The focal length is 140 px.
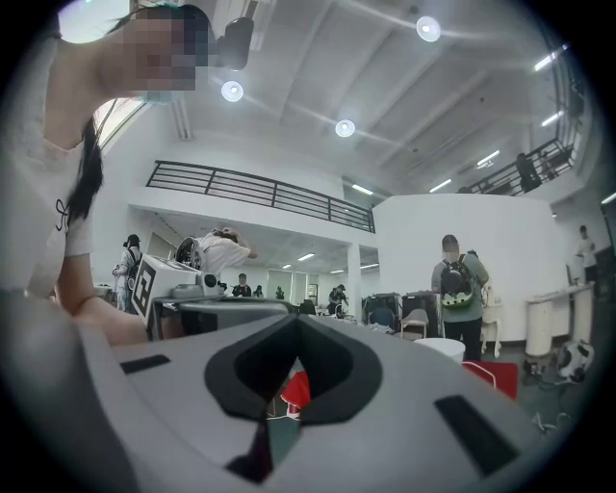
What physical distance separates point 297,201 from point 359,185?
2.229 meters

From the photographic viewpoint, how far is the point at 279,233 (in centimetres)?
301.2

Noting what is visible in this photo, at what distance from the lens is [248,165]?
299.5 cm

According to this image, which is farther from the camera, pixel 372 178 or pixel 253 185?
pixel 372 178

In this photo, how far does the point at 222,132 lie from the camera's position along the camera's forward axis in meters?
3.002

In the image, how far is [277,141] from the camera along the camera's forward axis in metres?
3.397

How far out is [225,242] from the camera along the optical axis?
86.8 cm

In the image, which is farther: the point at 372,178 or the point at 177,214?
the point at 372,178

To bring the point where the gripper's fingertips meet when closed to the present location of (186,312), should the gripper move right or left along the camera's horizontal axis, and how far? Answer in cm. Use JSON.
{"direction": "left", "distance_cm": 12.0}

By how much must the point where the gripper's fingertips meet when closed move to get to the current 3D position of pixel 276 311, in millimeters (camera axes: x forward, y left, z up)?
(20, 21, -8)

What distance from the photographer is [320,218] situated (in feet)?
10.693

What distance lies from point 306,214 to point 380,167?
3022mm

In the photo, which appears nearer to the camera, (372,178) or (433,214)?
(433,214)

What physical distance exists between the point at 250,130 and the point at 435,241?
488.2cm

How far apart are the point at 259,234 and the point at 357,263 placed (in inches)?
89.91

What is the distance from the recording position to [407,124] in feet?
8.616

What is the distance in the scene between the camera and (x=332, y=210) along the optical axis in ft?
11.191

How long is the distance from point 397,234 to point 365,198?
1807 mm

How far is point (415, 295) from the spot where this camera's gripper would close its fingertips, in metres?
2.648

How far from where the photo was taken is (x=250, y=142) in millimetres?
3166

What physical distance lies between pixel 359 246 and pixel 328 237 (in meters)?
0.840

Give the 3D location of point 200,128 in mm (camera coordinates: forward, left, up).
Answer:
(2715, 2818, 3110)

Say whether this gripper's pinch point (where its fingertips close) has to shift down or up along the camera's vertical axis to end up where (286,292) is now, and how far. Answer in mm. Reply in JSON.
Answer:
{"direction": "down", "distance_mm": 1667}

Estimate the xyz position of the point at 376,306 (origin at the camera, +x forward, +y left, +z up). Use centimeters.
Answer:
(237.5, -126.3, -110.5)

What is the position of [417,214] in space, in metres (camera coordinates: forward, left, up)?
(2.512, -2.239, 0.638)
